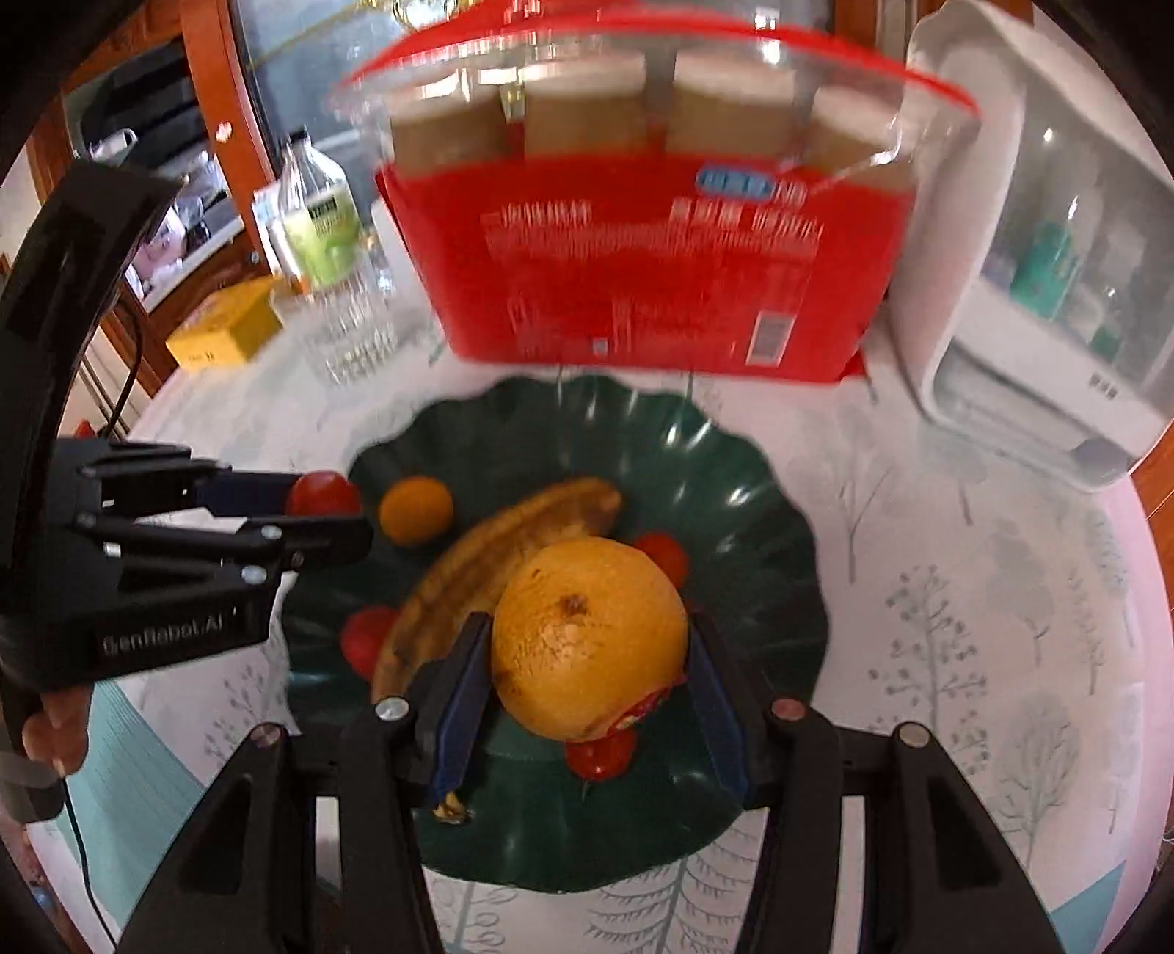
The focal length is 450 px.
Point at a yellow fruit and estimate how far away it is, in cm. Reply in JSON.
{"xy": [588, 624], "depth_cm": 9.7}
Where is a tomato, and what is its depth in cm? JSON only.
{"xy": [601, 759], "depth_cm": 13.6}
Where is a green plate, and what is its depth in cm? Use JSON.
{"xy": [544, 829], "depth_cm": 13.3}
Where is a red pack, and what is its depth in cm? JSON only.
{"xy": [621, 183], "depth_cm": 16.1}
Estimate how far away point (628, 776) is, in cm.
14.6
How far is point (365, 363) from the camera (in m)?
0.30
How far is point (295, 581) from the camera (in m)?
0.18
